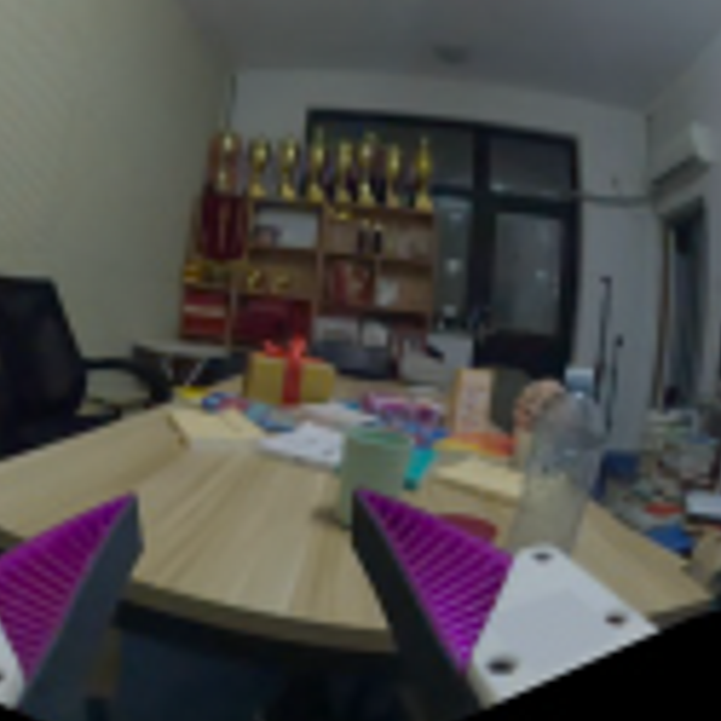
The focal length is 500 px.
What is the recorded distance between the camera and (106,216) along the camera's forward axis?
2.350m

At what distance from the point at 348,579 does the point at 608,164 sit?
13.986 feet

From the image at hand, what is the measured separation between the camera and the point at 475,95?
3645mm

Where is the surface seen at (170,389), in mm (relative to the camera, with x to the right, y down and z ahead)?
(-742, 124, 1889)

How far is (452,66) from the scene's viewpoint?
3.414 metres

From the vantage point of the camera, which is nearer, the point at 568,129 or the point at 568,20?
the point at 568,20

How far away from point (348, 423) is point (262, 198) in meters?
2.853

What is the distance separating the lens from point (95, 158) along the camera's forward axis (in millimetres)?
2113

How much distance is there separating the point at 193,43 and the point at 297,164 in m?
1.197

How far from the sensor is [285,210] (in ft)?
11.785

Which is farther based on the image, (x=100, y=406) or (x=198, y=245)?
(x=198, y=245)

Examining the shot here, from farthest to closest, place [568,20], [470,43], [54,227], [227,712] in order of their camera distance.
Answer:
[470,43]
[568,20]
[54,227]
[227,712]

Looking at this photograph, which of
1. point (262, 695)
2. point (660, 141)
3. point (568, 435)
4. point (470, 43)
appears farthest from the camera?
point (660, 141)

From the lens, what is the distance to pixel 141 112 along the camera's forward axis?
2.443 metres

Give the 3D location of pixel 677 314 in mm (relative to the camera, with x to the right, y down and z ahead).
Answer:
(2679, -274, 3518)

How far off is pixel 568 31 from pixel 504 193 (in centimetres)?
141.4

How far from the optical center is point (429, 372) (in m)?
3.349

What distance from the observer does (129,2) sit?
2.003 metres

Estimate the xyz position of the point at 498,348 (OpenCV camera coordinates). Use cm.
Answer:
(108.7, -6.9, 383.2)

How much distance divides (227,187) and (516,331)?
2486mm

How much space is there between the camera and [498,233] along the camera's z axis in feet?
12.332

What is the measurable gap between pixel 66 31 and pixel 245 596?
237.1 centimetres

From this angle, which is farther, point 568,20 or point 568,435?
point 568,20
